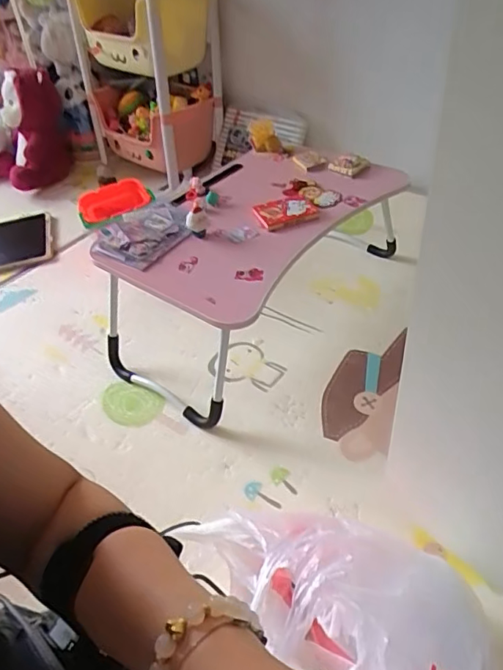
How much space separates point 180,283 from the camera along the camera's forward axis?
3.020ft

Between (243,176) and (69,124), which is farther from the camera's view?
(69,124)

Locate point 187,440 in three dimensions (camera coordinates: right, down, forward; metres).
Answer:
(-0.119, 0.195, 0.986)

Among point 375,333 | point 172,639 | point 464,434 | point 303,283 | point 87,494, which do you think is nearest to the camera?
point 172,639

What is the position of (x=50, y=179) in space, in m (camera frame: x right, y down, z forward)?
(-0.707, -0.547, 1.872)

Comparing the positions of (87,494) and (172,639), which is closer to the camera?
(172,639)

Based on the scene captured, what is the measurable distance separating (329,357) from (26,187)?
4.407 ft

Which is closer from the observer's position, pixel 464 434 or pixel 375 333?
pixel 464 434

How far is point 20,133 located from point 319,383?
145.8 centimetres

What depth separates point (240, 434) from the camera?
3.237 ft

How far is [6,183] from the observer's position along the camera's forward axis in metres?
1.860

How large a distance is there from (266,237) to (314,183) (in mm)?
216

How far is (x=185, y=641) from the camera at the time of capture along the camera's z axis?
20.7 centimetres

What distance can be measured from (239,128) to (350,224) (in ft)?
2.041

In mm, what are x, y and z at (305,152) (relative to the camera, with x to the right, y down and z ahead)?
(131, -446, 1299)

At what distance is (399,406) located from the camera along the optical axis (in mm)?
984

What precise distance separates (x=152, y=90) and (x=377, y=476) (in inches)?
58.61

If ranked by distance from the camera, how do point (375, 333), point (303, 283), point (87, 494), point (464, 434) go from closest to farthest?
point (87, 494), point (464, 434), point (375, 333), point (303, 283)

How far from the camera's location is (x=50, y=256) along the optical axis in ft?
4.976

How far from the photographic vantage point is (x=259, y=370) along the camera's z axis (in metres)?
1.119

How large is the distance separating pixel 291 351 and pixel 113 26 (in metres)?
1.244

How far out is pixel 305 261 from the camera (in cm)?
128.8

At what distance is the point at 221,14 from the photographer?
1.739 metres
